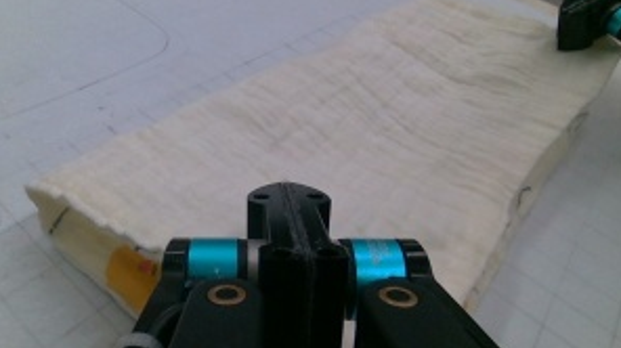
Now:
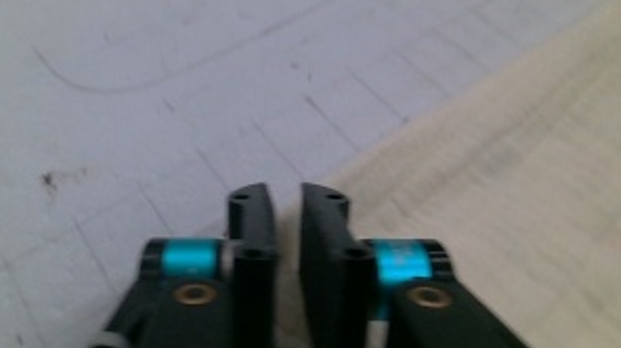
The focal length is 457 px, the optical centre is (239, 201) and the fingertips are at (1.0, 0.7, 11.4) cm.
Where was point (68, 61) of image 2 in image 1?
out of view
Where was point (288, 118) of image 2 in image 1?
[95, 139]
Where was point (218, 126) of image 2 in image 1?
[43, 146]
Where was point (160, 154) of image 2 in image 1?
out of view
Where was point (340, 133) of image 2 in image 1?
[132, 147]
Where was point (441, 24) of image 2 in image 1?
[204, 81]
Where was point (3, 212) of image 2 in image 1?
out of view
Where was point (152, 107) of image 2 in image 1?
out of view
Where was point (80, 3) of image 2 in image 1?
out of view
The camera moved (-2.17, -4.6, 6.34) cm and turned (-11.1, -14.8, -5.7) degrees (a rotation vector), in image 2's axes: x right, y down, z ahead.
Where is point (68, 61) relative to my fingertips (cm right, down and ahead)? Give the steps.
In image 1: out of view, so can't triangulate
Depth ~ 15.2 cm
Right of the camera = (x - centre x) * depth / focal length = (68 - 239) * 15.2 / 457 = -5.7 cm
Down from the camera = (y - centre y) * depth / focal length = (61 - 201) * 15.2 / 457 = -4.7 cm
From the fingertips = (right, down, depth) - fingertips = (-5.7, -4.7, 15.2) - (1.0, 0.7, 11.4) = (-6.7, -5.4, 3.8) cm
Is that point where the fingertips would close? no
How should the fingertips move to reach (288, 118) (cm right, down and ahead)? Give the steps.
In image 1: (95, 139)
Lens distortion: small
Corrected for the turn = (95, 139) rotated by (11.1, 14.8, 5.7) degrees = (225, 41)
Parallax in y = 41 - 118 = -77 px
Pixels from centre = 41 - 201 = -160 px
Depth = (focal length * move down - pixels from centre * move ahead) / parallax = (457 * (-4.6) - (-160) * 6.34) / (-77) = (-2102.2 - (-1014.4)) / (-77) = -1087.8 / (-77) = 14.1 cm
Right of the camera = (x - centre x) * depth / focal length = (288 - 239) * 14.1 / 457 = 1.5 cm
Down from the camera = (y - centre y) * depth / focal length = (118 - 201) * 14.1 / 457 = -2.6 cm
From the fingertips = (right, down, depth) - fingertips = (1.5, -2.6, 14.1) - (1.0, 0.7, 11.4) = (0.5, -3.3, 2.7) cm
Is that point where the fingertips would close? no
